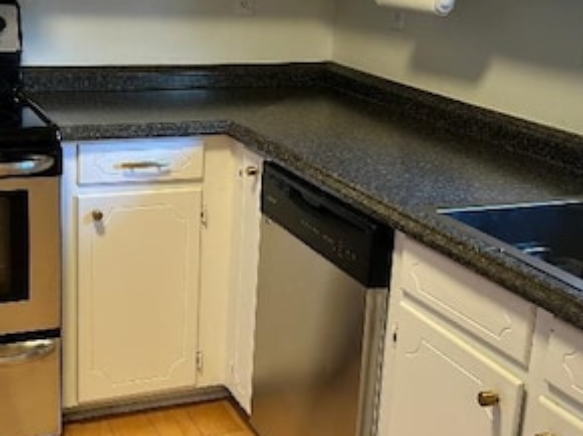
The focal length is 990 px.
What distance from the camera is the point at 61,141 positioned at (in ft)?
8.13

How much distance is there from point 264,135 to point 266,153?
66 millimetres

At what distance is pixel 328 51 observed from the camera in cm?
338

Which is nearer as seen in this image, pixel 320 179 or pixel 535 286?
pixel 535 286

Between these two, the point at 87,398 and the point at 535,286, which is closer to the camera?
the point at 535,286

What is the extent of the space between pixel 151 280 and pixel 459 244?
1213mm

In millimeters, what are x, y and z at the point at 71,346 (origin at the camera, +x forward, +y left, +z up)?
(2702, 606, -354)

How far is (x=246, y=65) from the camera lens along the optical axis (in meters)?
3.26

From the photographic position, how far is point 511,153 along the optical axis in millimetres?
2475

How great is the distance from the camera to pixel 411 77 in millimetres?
2943

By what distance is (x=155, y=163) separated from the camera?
2.63m

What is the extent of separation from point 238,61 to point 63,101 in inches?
25.4

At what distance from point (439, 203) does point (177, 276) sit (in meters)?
1.03

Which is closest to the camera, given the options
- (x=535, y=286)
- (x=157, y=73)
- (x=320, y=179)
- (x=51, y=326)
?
(x=535, y=286)

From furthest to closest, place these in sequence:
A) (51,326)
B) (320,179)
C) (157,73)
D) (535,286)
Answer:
(157,73), (51,326), (320,179), (535,286)

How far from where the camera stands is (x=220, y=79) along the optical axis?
127 inches

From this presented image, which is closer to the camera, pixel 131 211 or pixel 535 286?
pixel 535 286

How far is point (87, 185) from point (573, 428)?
147 centimetres

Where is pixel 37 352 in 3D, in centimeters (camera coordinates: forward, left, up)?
(260, 67, -36)

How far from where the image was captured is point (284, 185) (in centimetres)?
237

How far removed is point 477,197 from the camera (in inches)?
79.5

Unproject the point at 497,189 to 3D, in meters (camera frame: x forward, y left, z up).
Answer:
(2.10, -0.43, 0.06)

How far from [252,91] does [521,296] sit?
1.76 meters
